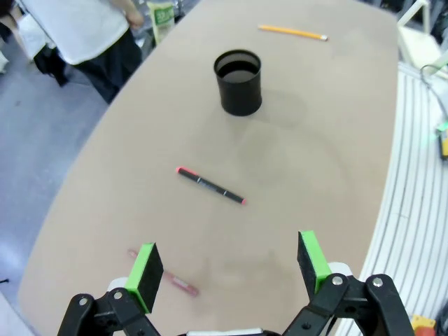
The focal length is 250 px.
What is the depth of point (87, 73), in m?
1.001
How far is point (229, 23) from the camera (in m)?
0.600
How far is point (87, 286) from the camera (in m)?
0.399
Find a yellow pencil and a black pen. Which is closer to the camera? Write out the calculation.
Yellow pencil: at (263, 27), depth ≈ 57.5 cm
Black pen: at (183, 171), depth ≈ 44.9 cm
Compare the depths: 44.9 < 57.5
Closer: black pen
